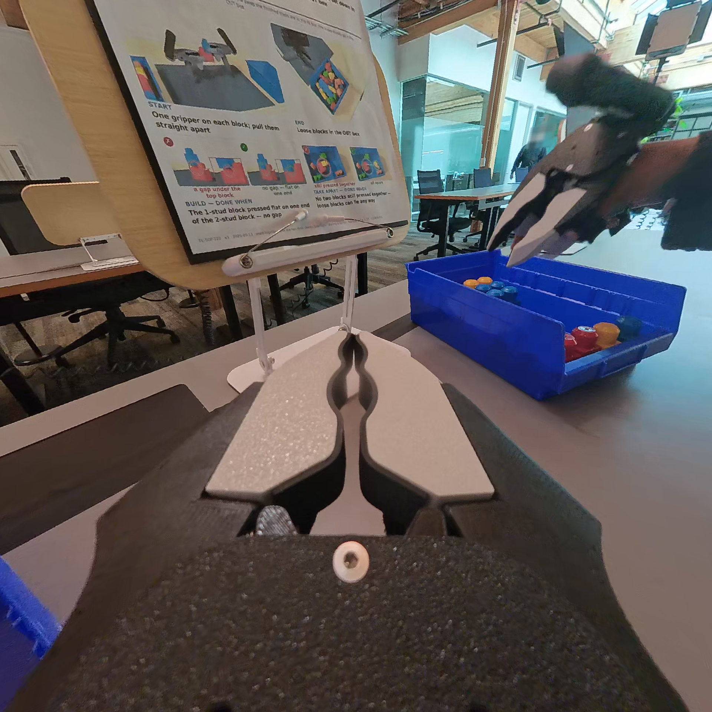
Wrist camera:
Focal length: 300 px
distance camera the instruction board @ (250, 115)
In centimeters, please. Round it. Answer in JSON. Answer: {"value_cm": 28}
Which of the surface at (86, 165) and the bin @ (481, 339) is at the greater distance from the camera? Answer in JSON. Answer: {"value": "surface at (86, 165)"}
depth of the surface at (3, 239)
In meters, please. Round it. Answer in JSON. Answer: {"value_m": 1.59}
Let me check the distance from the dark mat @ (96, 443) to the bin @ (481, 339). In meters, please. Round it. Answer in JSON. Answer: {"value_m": 0.46}
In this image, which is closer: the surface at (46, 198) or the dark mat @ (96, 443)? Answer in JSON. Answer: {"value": "dark mat @ (96, 443)"}
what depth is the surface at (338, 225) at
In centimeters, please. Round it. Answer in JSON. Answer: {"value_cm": 34}
